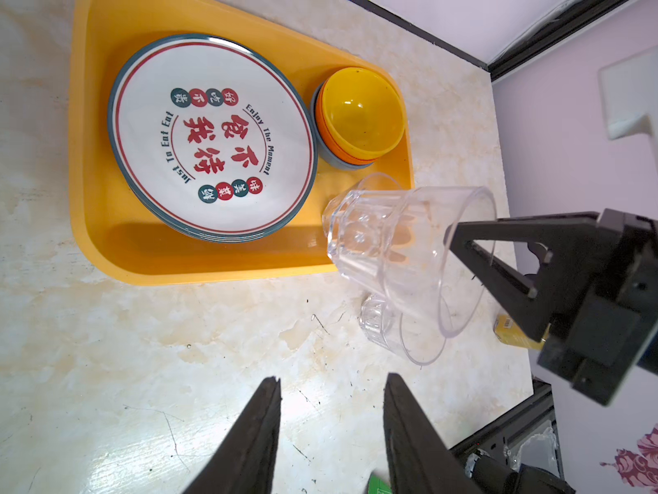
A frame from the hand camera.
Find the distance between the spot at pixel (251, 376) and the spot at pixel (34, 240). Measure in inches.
9.0 inches

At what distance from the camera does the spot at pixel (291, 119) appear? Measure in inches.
12.7 inches

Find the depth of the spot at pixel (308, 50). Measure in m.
0.316 meters

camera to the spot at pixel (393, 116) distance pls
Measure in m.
0.355 meters

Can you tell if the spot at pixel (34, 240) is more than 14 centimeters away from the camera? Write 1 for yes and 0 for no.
1

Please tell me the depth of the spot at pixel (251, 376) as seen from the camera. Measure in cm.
31.5 centimeters

